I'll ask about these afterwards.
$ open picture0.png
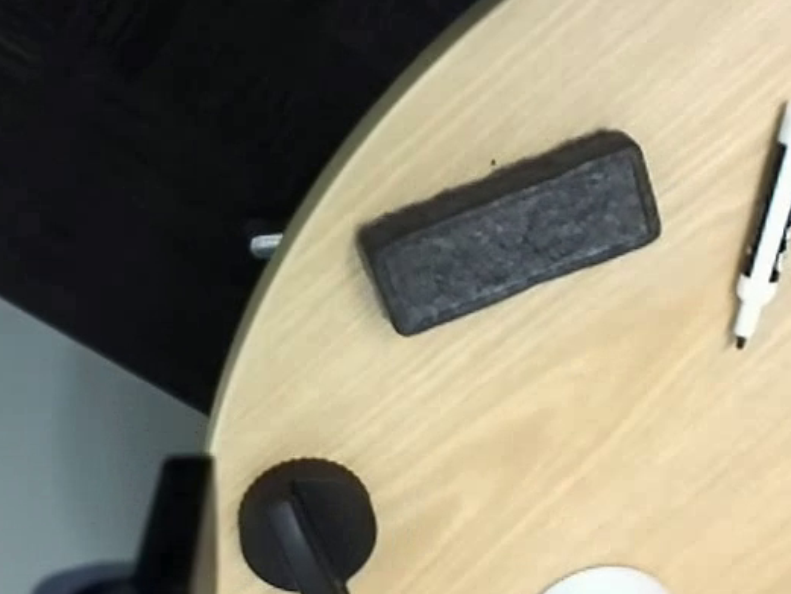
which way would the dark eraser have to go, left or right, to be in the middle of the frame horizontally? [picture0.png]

Left

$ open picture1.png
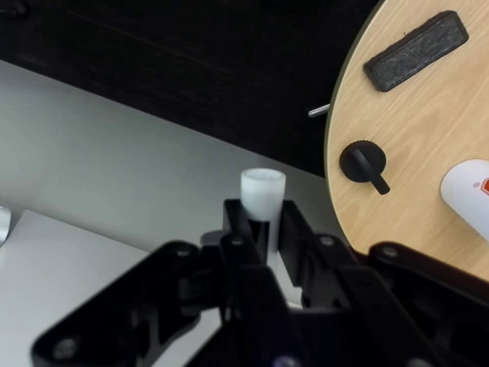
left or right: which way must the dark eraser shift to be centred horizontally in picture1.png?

Left

